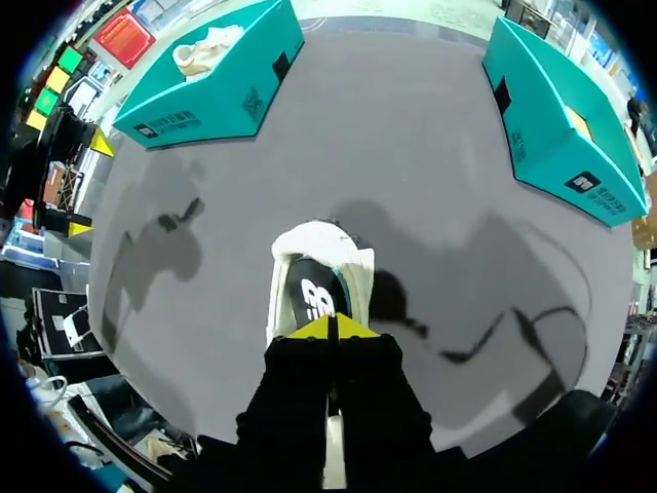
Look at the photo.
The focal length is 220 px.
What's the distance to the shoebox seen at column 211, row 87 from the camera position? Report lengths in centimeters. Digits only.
18.8
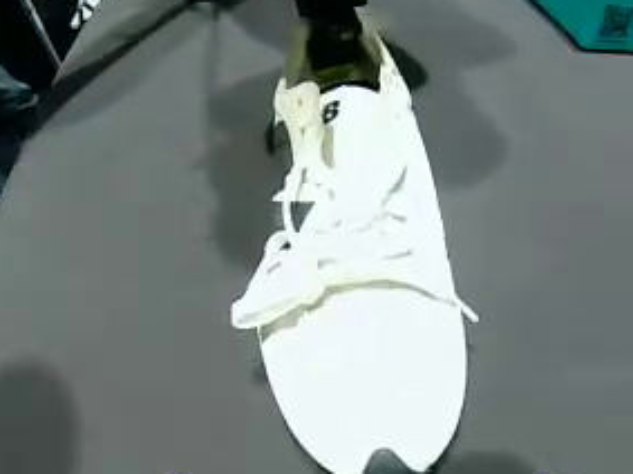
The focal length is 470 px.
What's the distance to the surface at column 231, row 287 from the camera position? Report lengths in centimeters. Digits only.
29.8
